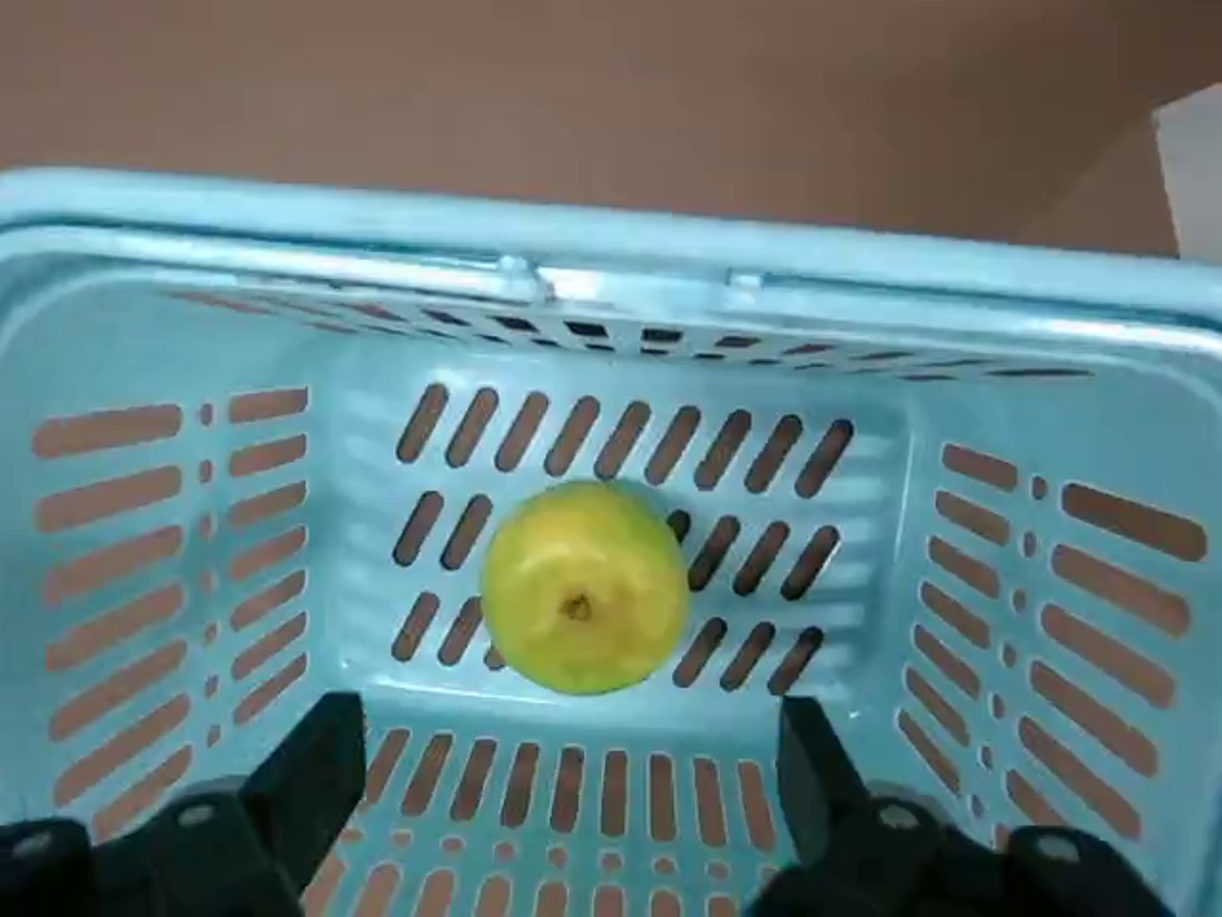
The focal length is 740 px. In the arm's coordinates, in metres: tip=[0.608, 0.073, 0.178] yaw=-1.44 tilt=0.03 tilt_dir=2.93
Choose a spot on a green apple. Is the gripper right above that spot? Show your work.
Green apple: pixel (581, 585)
Spot straight below the gripper: (599, 562)
Gap right in the image: about -0.006 m
Gap up in the image: about -0.008 m
Image right, in the arm's axes = (cos(yaw), sin(yaw)) = (cos(-1.44), sin(-1.44)) = (0.130, -0.991)
Image up, in the arm's axes = (-sin(yaw), cos(yaw)) = (0.991, 0.130)
Move = gap right * image right + gap up * image up = -0.006 * (0.130, -0.991) + (-0.008) * (0.991, 0.130) = (-0.009, 0.005) m
New position = tip + move = (0.608, 0.073) + (-0.009, 0.005) = (0.599, 0.078) m
Distance to move = sqrt((-0.009)^2 + 0.005^2) = 0.010 m
Lined up (within 0.02 m)? 0.010 < 0.02, so yes
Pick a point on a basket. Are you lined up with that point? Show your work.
Basket: pixel (1070, 614)
Spot straight below the gripper: (599, 562)
Gap right in the image: about 0.144 m
Gap up in the image: about -0.004 m
Image right, in the arm's axes = (cos(yaw), sin(yaw)) = (cos(-1.44), sin(-1.44)) = (0.130, -0.991)
Image up, in the arm's axes = (-sin(yaw), cos(yaw)) = (0.991, 0.130)
Move = gap right * image right + gap up * image up = 0.144 * (0.130, -0.991) + (-0.004) * (0.991, 0.130) = (0.015, -0.143) m
New position = tip + move = (0.608, 0.073) + (0.015, -0.143) = (0.623, -0.070) m
Distance to move = sqrt(0.015^2 + (-0.143)^2) = 0.144 m
Lined up (within 0.02 m)? 0.144 >= 0.02, so no
